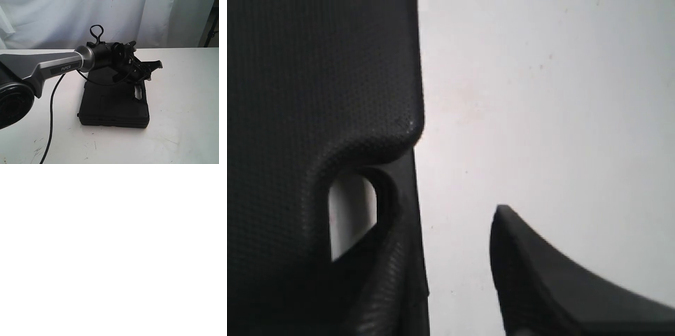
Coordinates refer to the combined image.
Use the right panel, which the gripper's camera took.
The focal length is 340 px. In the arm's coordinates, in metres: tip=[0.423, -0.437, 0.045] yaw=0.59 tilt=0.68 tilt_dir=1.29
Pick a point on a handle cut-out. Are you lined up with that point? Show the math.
Handle cut-out: pixel (349, 213)
Spot straight below the gripper: (379, 220)
Gap right in the picture ~ -0.018 m
Gap up in the picture ~ 0.005 m
Picture right, in the arm's axes = (cos(yaw), sin(yaw)) = (cos(0.59), sin(0.59)) = (0.831, 0.556)
Picture up, in the arm's axes = (-sin(yaw), cos(yaw)) = (-0.556, 0.831)
Move = gap right * picture right + gap up * picture up = -0.018 * (0.831, 0.556) + 0.005 * (-0.556, 0.831) = (-0.018, -0.006) m
Goal = tip + move = (0.423, -0.437) + (-0.018, -0.006) = (0.405, -0.443) m
Length of the move = sqrt((-0.018)**2 + (-0.006)**2) = 0.019 m
Lined up (within 0.02 m)? 0.019 < 0.02, so yes
